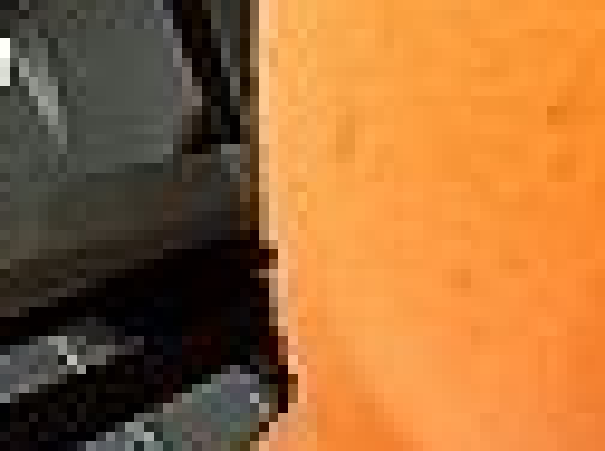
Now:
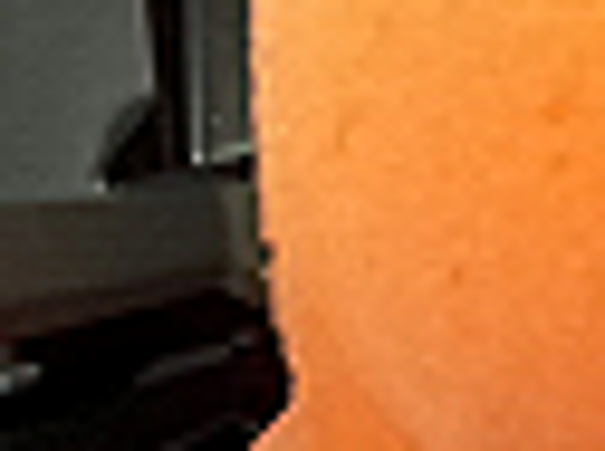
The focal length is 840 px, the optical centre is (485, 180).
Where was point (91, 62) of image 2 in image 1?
[146, 92]
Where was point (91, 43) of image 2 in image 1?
[142, 75]
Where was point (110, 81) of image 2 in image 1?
[166, 109]
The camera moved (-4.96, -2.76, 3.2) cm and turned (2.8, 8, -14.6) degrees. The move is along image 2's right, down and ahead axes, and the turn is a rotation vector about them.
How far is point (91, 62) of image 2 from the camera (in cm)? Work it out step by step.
Match in image 1: (146, 92)
Lens distortion: small
Corrected for the turn = (146, 92) rotated by (-2.8, -8, 14.6) degrees = (36, 25)
Shift in x = 36 - 91 = -55 px
Pixels from centre = 36 - 485 = -449 px
Depth = (focal length * move right - pixels from centre * move ahead) / shift = (840 * (-4.96) - (-449) * 3.2) / (-55) = (-4166.4 - (-1436.8)) / (-55) = -2729.6 / (-55) = 49.6 cm
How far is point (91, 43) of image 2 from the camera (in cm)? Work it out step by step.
Match in image 1: (142, 75)
Lens distortion: small
Corrected for the turn = (142, 75) rotated by (-2.8, -8, 14.6) degrees = (36, 7)
Shift in x = 36 - 91 = -55 px
Pixels from centre = 36 - 485 = -449 px
Depth = (focal length * move right - pixels from centre * move ahead) / shift = (840 * (-4.96) - (-449) * 3.2) / (-55) = (-4166.4 - (-1436.8)) / (-55) = -2729.6 / (-55) = 49.6 cm
